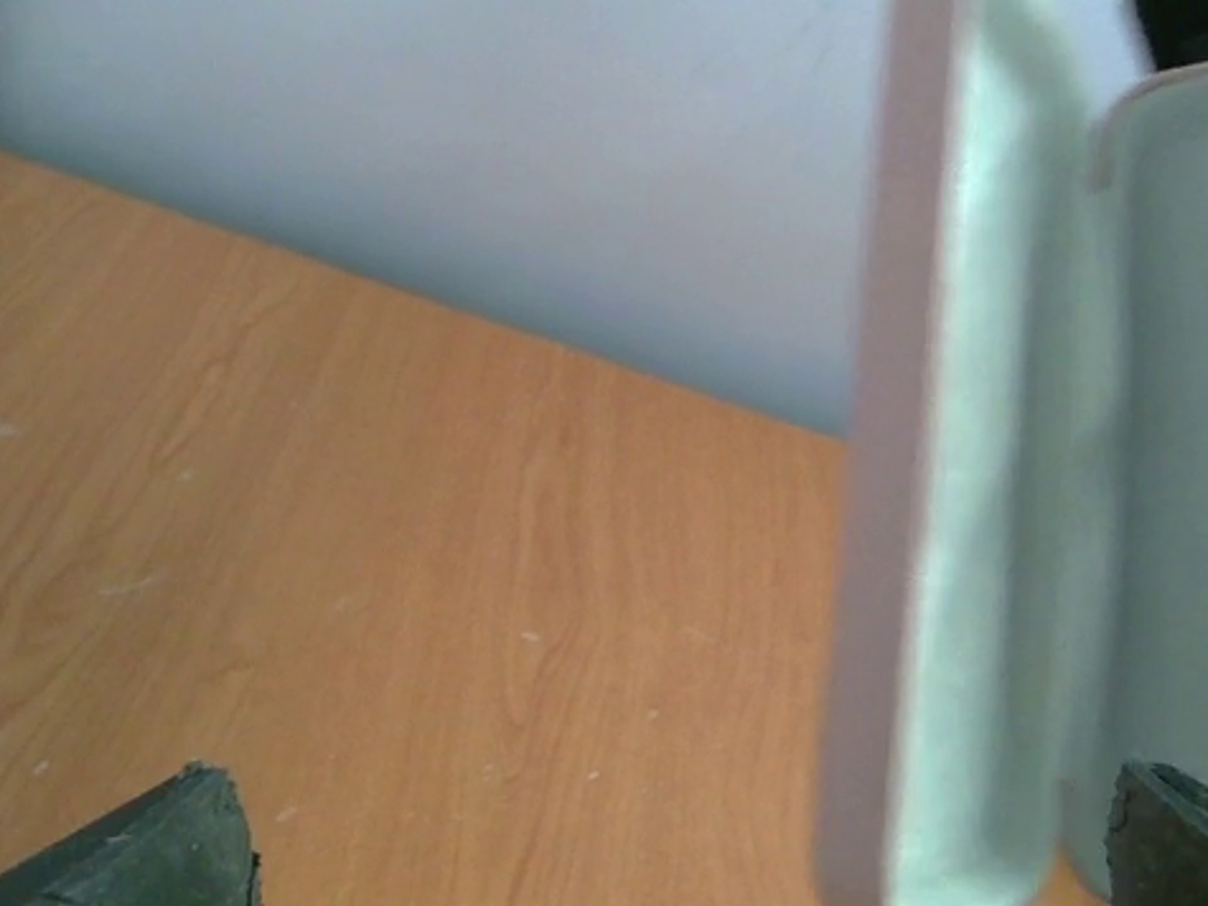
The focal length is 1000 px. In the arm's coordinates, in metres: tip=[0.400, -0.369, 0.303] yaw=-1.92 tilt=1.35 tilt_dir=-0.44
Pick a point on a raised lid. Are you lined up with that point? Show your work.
Raised lid: at (962, 441)
Spot straight below the gripper: below the picture
Gap right in the picture ≈ 0.045 m
Gap up in the picture ≈ 0.074 m
Picture right, in the arm's axes = (cos(yaw), sin(yaw)) = (cos(-1.92), sin(-1.92)) = (-0.342, -0.940)
Picture up, in the arm's axes = (-sin(yaw), cos(yaw)) = (0.940, -0.342)
Move = gap right × picture right + gap up × picture up = 0.045 × (-0.342, -0.940) + 0.074 × (0.940, -0.342) = (0.054, -0.068) m
Goal = tip + move = (0.400, -0.369) + (0.054, -0.068) = (0.454, -0.437) m
Length of the move = √(0.054² + (-0.068)²) = 0.087 m
Lined up (within 0.02 m)? 0.087 ≥ 0.02, so no
